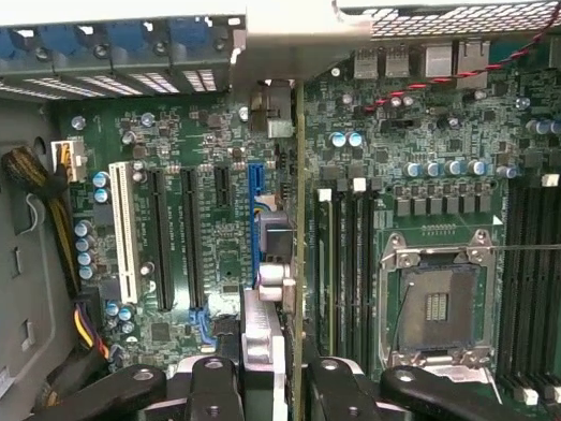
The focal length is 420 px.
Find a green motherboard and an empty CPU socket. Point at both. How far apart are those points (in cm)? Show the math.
Green motherboard: at (216, 134), depth ~ 25.8 cm
Empty CPU socket: at (436, 306), depth ~ 27.8 cm
Gap in the image plane ~ 18.2 cm
Depth gap = 27.8 - 25.8 = 2.0 cm
Straight-line distance = sqrt(gap in the image plane**2 + depth gap**2) = sqrt(18.2**2 + 2.0**2) = 18.3 cm
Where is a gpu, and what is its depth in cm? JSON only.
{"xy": [266, 342], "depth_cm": 12.3}
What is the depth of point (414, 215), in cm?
26.8
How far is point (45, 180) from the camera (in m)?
0.20
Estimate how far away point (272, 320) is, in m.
0.14
